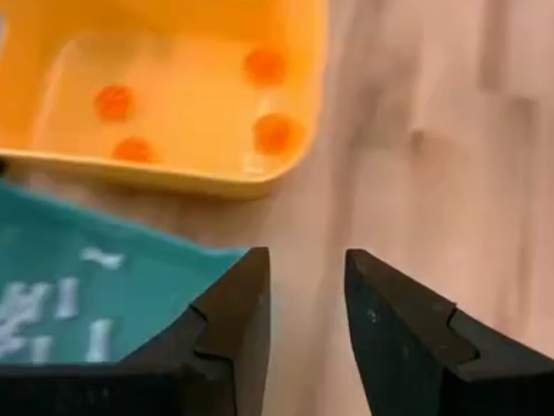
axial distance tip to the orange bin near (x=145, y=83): 245 millimetres
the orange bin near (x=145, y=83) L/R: left
